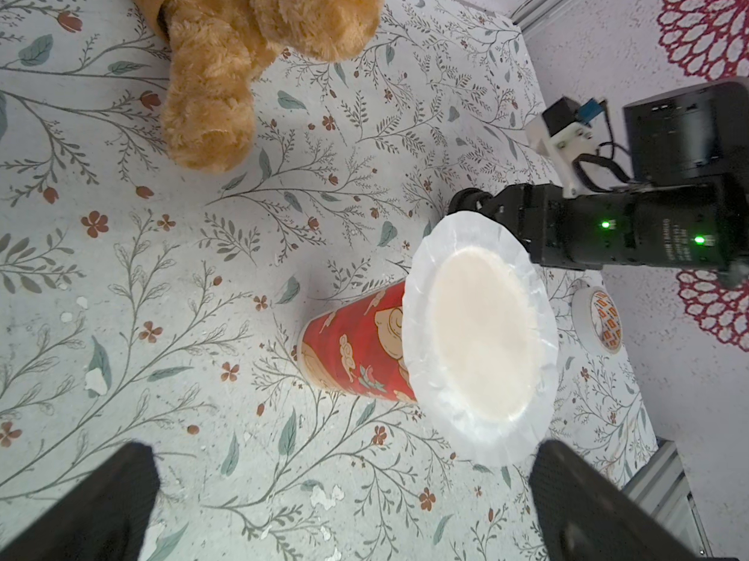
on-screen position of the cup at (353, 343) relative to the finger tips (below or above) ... above
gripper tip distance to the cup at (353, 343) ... 166 mm
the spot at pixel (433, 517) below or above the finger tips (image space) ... below
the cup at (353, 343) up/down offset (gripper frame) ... down: 89 mm
